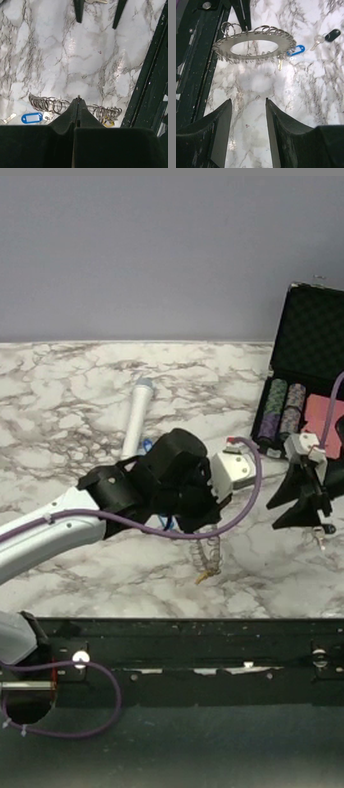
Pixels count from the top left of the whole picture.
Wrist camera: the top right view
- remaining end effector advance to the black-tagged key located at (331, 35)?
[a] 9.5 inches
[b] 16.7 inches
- a
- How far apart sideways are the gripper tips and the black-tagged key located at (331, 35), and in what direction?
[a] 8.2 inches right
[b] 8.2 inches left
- a
